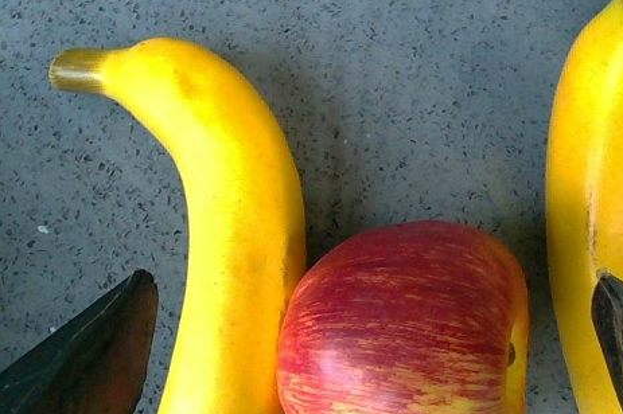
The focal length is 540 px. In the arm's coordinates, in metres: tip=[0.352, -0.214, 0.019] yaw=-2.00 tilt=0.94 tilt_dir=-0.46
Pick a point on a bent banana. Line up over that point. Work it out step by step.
Bent banana: at (234, 252)
Where the gripper would land: (350, 315)
Offset right in the image ≈ -0.031 m
Offset up in the image ≈ 0.023 m
Image right, in the arm's axes = (cos(yaw), sin(yaw)) = (cos(-2.00), sin(-2.00)) = (-0.416, -0.909)
Image up, in the arm's axes = (-sin(yaw), cos(yaw)) = (0.909, -0.416)
Move = offset right × image right + offset up × image up = -0.031 × (-0.416, -0.909) + 0.023 × (0.909, -0.416) = (0.034, 0.019) m
New position = tip + move = (0.352, -0.214) + (0.034, 0.019) = (0.386, -0.195) m
Distance to move = √(0.034² + 0.019²) = 0.039 m
Lined up before the move (within 0.02 m)? 0.039 ≥ 0.02, so no
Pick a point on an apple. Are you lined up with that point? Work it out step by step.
Apple: at (402, 363)
Where the gripper would land: (350, 315)
Offset right in the image ≈ 0.012 m
Offset up in the image ≈ -0.011 m
Image right, in the arm's axes = (cos(yaw), sin(yaw)) = (cos(-2.00), sin(-2.00)) = (-0.416, -0.909)
Image up, in the arm's axes = (-sin(yaw), cos(yaw)) = (0.909, -0.416)
Move = offset right × image right + offset up × image up = 0.012 × (-0.416, -0.909) + (-0.011) × (0.909, -0.416) = (-0.015, -0.006) m
New position = tip + move = (0.352, -0.214) + (-0.015, -0.006) = (0.337, -0.220) m
Distance to move = √((-0.015)² + (-0.006)²) = 0.016 m
Lined up (within 0.02 m)? 0.016 < 0.02, so yes
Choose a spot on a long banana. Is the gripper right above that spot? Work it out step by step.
Long banana: at (618, 156)
Where the gripper would land: (350, 315)
Offset right in the image ≈ 0.086 m
Offset up in the image ≈ 0.053 m
Image right, in the arm's axes = (cos(yaw), sin(yaw)) = (cos(-2.00), sin(-2.00)) = (-0.416, -0.909)
Image up, in the arm's axes = (-sin(yaw), cos(yaw)) = (0.909, -0.416)
Move = offset right × image right + offset up × image up = 0.086 × (-0.416, -0.909) + 0.053 × (0.909, -0.416) = (0.012, -0.100) m
New position = tip + move = (0.352, -0.214) + (0.012, -0.100) = (0.364, -0.314) m
Distance to move = √(0.012² + (-0.100)²) = 0.101 m
Lined up (within 0.02 m)? 0.101 ≥ 0.02, so no
